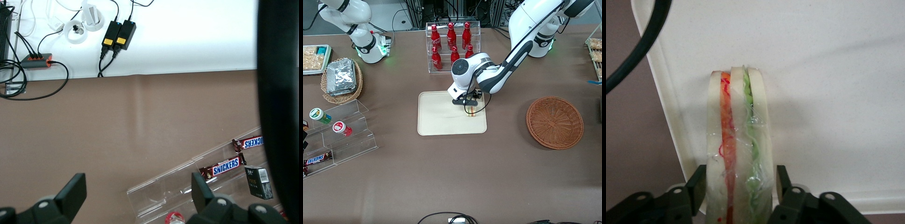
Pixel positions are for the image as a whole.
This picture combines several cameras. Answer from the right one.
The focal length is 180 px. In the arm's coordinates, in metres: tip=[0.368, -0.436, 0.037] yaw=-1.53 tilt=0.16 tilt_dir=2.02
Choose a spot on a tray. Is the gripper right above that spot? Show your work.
Tray: at (830, 70)
Where the gripper would land: (743, 172)
Offset right in the image ≈ 0.077 m
Offset up in the image ≈ 0.090 m
Image right, in the arm's axes = (cos(yaw), sin(yaw)) = (cos(-1.53), sin(-1.53)) = (0.041, -0.999)
Image up, in the arm's axes = (-sin(yaw), cos(yaw)) = (0.999, 0.041)
Move = offset right * image right + offset up * image up = 0.077 * (0.041, -0.999) + 0.090 * (0.999, 0.041) = (0.093, -0.073) m
New position = tip + move = (0.368, -0.436) + (0.093, -0.073) = (0.461, -0.509) m
Distance to move = sqrt(0.093^2 + (-0.073)^2) = 0.118 m
Lined up (within 0.02 m)? 0.118 >= 0.02, so no
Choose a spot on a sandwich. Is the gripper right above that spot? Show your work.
Sandwich: at (739, 140)
Where the gripper would land: (743, 172)
Offset right in the image ≈ 0.004 m
Offset up in the image ≈ 0.040 m
Image right, in the arm's axes = (cos(yaw), sin(yaw)) = (cos(-1.53), sin(-1.53)) = (0.041, -0.999)
Image up, in the arm's axes = (-sin(yaw), cos(yaw)) = (0.999, 0.041)
Move = offset right * image right + offset up * image up = 0.004 * (0.041, -0.999) + 0.040 * (0.999, 0.041) = (0.040, -0.002) m
New position = tip + move = (0.368, -0.436) + (0.040, -0.002) = (0.408, -0.438) m
Distance to move = sqrt(0.040^2 + (-0.002)^2) = 0.040 m
Lined up (within 0.02 m)? 0.040 >= 0.02, so no
